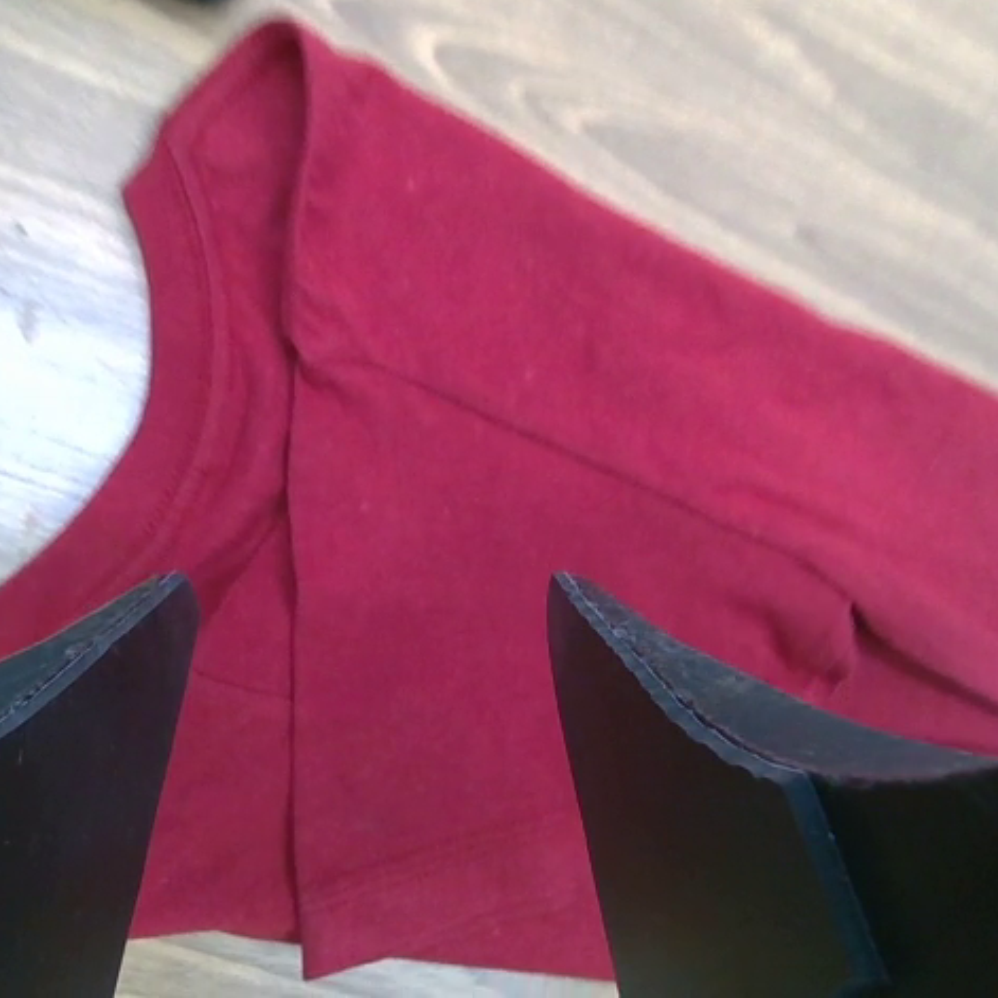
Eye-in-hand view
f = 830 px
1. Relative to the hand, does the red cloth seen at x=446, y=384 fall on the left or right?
right
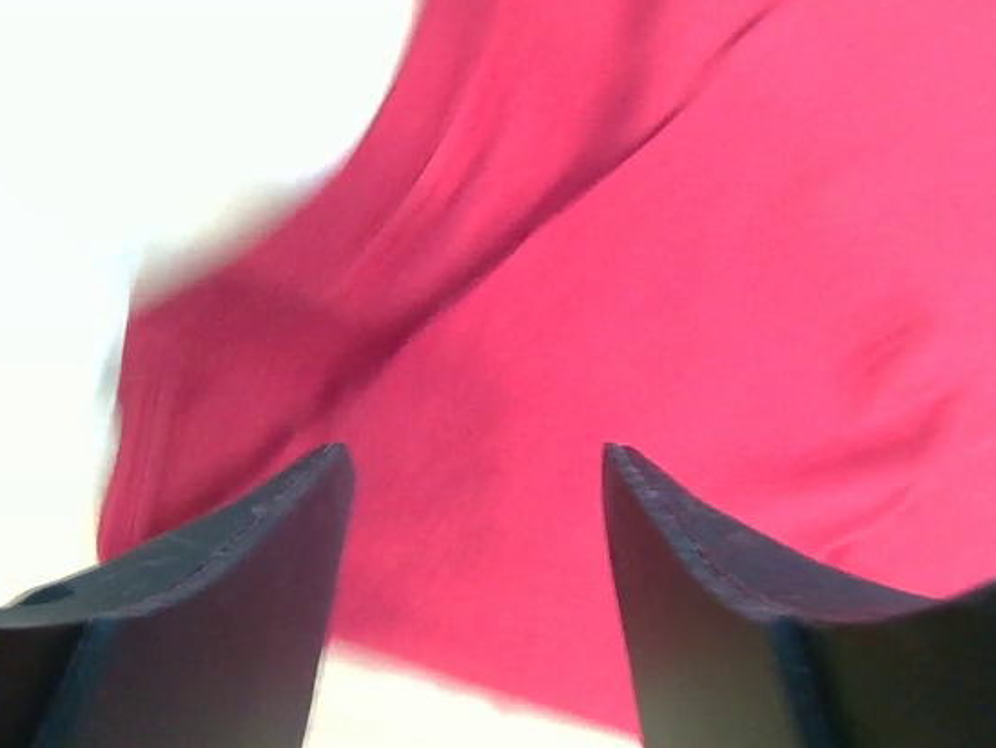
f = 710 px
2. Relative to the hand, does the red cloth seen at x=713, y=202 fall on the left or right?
right
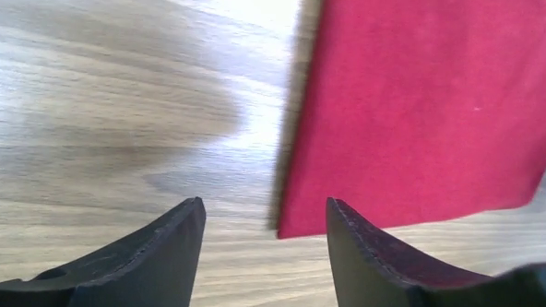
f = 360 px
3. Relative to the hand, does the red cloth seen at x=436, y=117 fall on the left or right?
right
